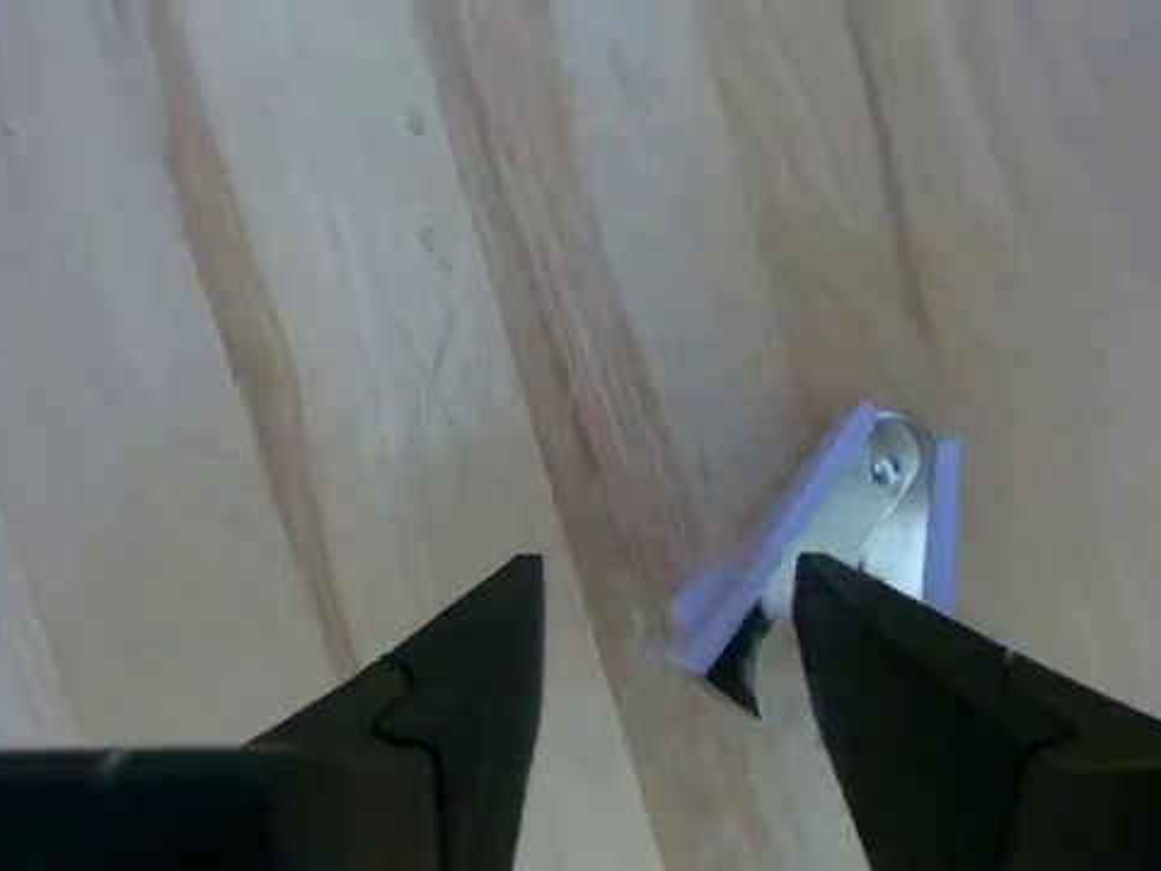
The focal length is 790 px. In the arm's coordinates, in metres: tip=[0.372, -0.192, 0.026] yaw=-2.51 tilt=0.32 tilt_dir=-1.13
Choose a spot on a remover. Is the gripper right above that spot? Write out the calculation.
Remover: at (842, 521)
Spot straight below the gripper: (644, 548)
Gap right in the picture ≈ 0.029 m
Gap up in the picture ≈ 0.006 m
Picture right, in the arm's axes = (cos(yaw), sin(yaw)) = (cos(-2.51), sin(-2.51)) = (-0.807, -0.590)
Picture up, in the arm's axes = (-sin(yaw), cos(yaw)) = (0.590, -0.807)
Move = gap right × picture right + gap up × picture up = 0.029 × (-0.807, -0.590) + 0.006 × (0.590, -0.807) = (-0.020, -0.022) m
Goal = tip + move = (0.372, -0.192) + (-0.020, -0.022) = (0.352, -0.214) m
Distance to move = √((-0.020)² + (-0.022)²) = 0.030 m
Lined up (within 0.02 m)? 0.030 ≥ 0.02, so no
